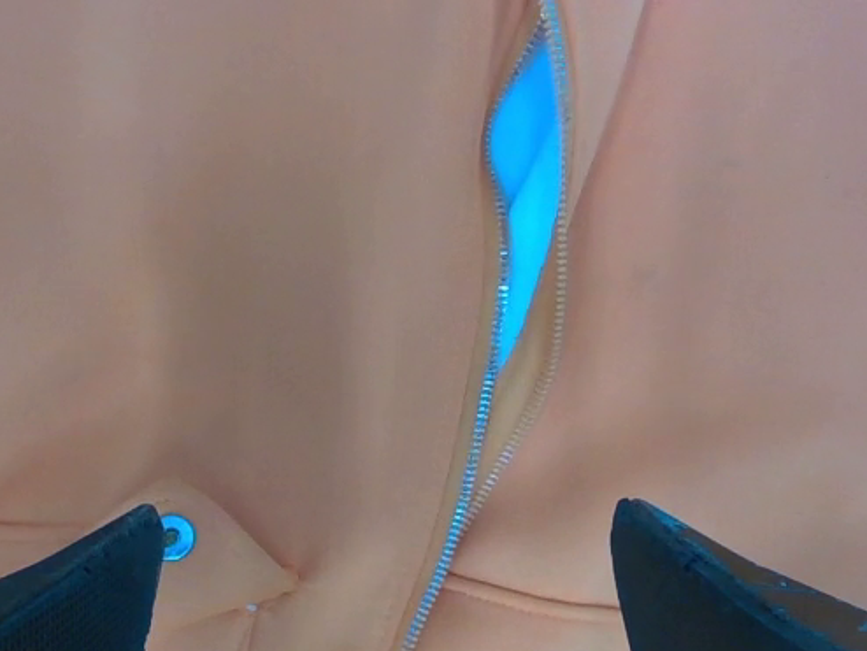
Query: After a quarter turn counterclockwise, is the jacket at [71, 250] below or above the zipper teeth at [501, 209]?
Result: Below.
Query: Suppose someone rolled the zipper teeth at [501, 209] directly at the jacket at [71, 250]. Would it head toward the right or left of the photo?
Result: Left.
